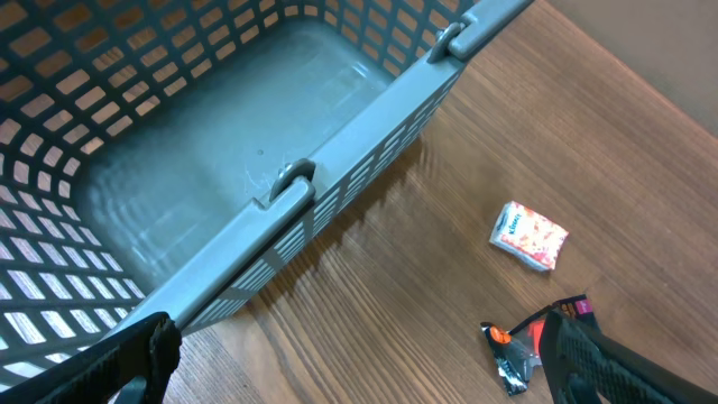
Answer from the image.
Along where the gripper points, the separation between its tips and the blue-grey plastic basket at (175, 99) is 35.0 centimetres.
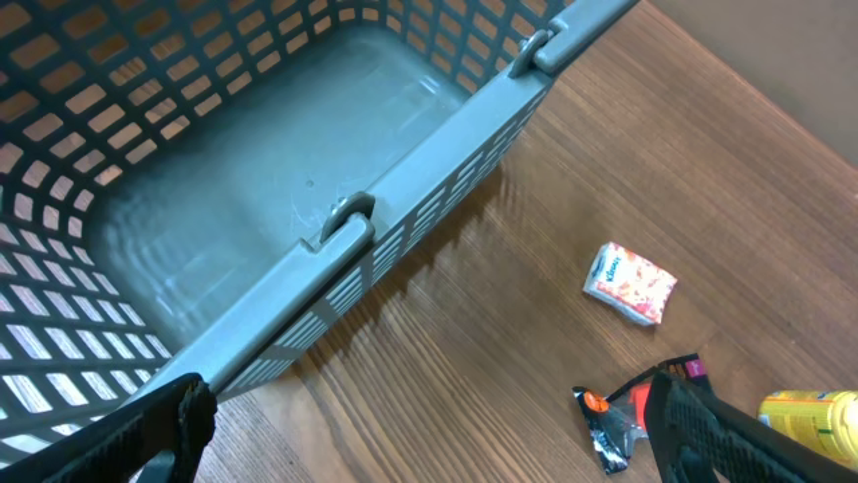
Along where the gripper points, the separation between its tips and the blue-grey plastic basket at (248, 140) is 34.8 centimetres.
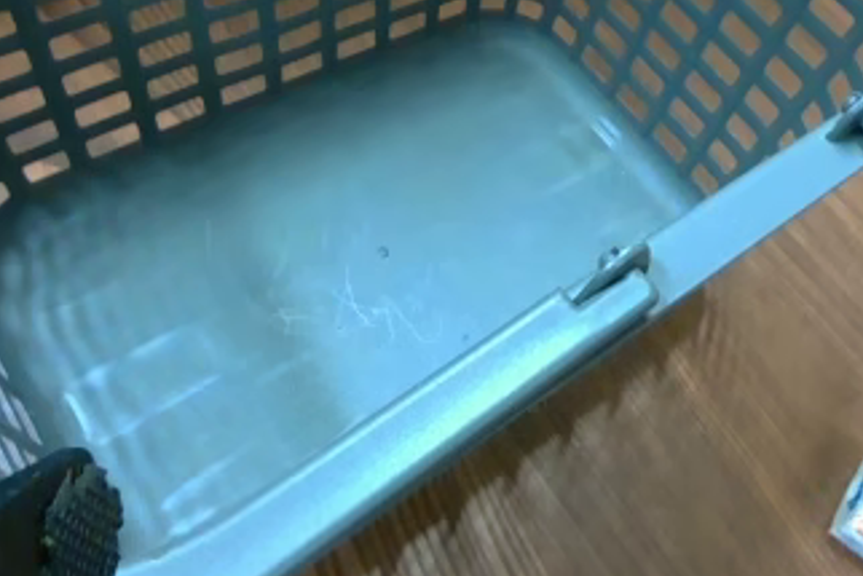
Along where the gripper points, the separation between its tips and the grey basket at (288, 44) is 39.5 centimetres.
